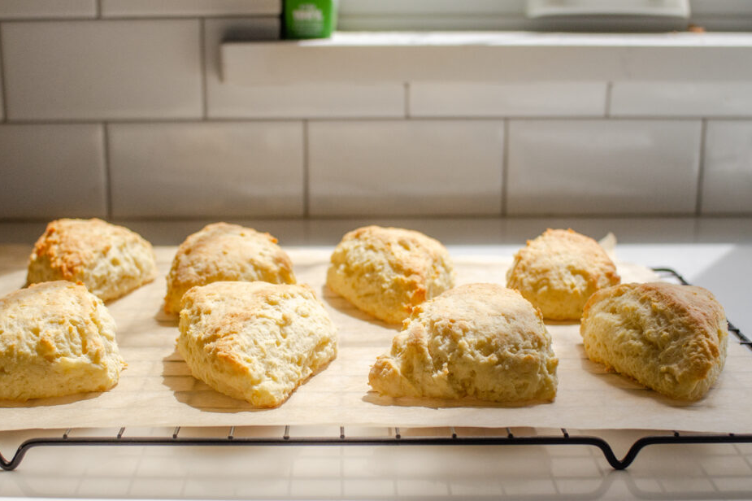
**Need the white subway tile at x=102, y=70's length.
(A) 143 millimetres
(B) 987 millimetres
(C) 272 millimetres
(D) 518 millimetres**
A

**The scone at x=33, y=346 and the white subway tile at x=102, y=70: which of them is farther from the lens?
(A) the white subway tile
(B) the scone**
A

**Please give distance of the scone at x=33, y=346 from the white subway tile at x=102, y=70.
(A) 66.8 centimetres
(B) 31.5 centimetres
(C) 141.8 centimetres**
B

